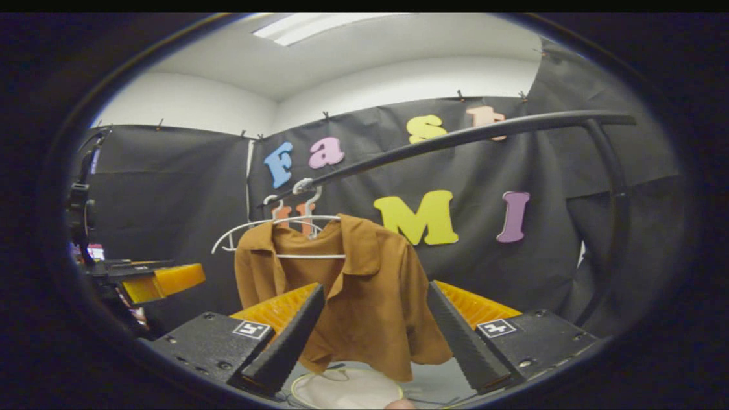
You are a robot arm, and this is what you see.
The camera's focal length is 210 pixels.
Query: distance from camera to the shirt at (x=353, y=289)?
Result: 39.4 centimetres.
Query: Is the spot at (x=501, y=274) more remote from the camera than the spot at (x=274, y=255)?
Result: Yes.
Query: does the spot at (x=355, y=327) sit further than 76 centimetres away from the lens
Result: No.
Query: Tell me if the spot at (x=192, y=301) is beyond 52 centimetres from the camera.
Result: Yes.
Query: what's the real distance the spot at (x=355, y=327) to the shirt at (x=353, y=289)
Result: 10.2 centimetres.
Query: Report the depth value at the spot at (x=513, y=124).
Result: 12.5 centimetres.
Query: The spot at (x=385, y=233) — depth?
Result: 42.9 centimetres.
